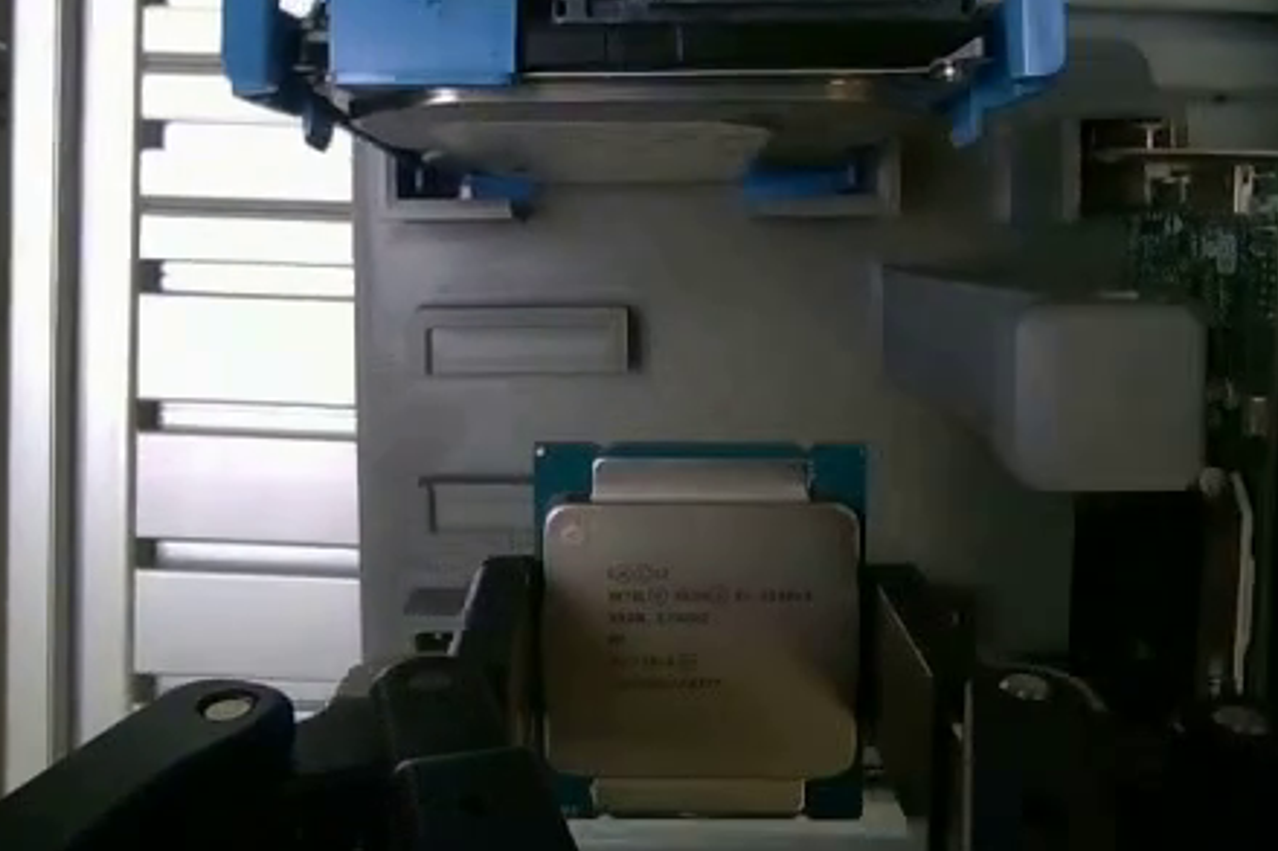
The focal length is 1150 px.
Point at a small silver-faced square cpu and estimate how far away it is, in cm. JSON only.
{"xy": [698, 628], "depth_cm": 13.7}
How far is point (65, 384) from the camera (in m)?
0.329
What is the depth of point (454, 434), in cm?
31.3
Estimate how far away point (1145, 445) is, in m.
0.175
